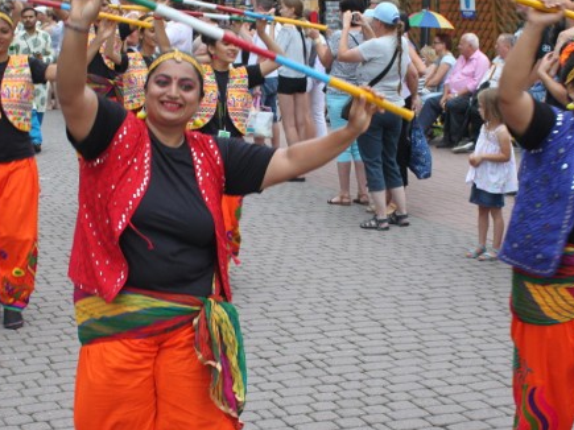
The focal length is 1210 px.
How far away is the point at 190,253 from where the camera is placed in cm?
420

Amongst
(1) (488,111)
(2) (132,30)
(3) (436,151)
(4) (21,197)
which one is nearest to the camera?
(4) (21,197)

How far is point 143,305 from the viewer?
412 cm

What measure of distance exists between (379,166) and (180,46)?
3.98 m

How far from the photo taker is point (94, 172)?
413cm

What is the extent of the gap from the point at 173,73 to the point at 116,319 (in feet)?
2.85

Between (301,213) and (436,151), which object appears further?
(436,151)

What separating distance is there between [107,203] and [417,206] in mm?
8329

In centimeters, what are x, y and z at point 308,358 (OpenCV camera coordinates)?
(12, 82, 695)

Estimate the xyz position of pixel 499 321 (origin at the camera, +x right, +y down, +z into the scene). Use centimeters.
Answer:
(136, 68, 780)

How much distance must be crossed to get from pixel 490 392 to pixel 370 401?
658 millimetres

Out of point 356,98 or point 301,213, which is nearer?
point 356,98

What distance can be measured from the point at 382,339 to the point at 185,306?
132 inches

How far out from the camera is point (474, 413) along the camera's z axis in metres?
6.00

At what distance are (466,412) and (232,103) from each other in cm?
362

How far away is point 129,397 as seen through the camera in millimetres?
4089

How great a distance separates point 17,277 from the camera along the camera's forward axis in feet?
24.7

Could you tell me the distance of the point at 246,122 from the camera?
8910 mm

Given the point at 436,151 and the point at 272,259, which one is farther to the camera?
the point at 436,151

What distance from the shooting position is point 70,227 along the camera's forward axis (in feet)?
36.6

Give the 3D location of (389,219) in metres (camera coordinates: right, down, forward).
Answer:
(0.96, 0.04, 11.32)

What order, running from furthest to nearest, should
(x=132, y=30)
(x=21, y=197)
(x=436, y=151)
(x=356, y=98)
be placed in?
(x=436, y=151) > (x=132, y=30) > (x=21, y=197) > (x=356, y=98)

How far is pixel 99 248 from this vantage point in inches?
164
